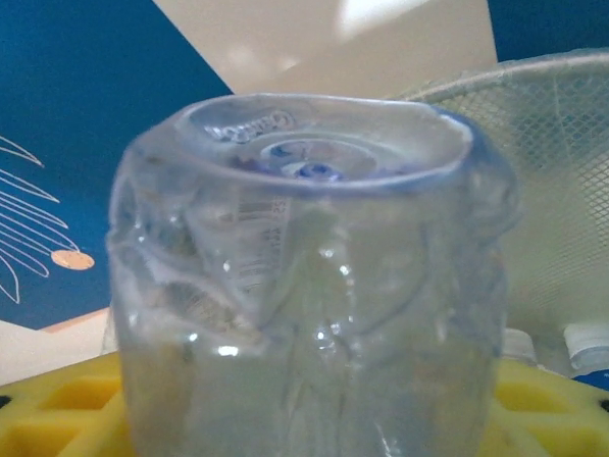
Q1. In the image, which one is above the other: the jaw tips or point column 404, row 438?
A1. the jaw tips

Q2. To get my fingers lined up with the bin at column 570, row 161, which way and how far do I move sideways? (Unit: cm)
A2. right by 10.2 centimeters

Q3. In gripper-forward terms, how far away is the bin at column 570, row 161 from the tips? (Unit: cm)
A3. 7.7 centimeters

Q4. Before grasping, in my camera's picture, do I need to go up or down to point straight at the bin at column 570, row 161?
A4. up

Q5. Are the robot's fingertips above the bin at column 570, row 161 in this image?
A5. no

